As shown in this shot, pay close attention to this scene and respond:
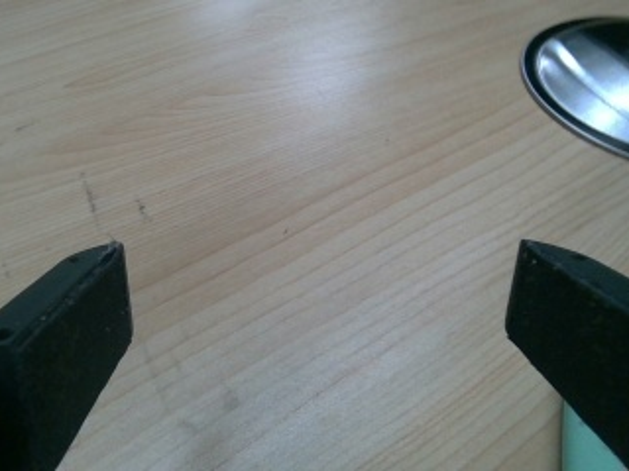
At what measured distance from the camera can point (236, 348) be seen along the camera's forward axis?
163 mm

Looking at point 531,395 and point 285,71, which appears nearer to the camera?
point 531,395

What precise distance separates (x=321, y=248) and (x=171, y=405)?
87 millimetres

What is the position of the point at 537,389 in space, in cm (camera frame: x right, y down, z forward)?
(7.8, 5.4, 15.7)

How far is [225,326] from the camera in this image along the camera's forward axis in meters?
0.168

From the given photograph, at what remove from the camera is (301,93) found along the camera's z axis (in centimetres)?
25.0

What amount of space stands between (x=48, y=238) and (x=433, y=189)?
18.6 centimetres

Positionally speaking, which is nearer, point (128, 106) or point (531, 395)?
point (531, 395)

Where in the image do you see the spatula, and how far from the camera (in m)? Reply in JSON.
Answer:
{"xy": [578, 446], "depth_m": 0.143}

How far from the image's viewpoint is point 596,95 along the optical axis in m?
0.242

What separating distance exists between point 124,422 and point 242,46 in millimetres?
233

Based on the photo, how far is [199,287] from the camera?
0.178 metres

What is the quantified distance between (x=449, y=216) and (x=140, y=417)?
0.501ft

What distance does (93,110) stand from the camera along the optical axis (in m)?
0.244

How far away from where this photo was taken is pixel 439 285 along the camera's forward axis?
179mm

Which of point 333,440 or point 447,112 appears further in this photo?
point 447,112

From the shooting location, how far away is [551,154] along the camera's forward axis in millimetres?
223

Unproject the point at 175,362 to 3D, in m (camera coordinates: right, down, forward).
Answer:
(-0.054, 0.049, 0.160)
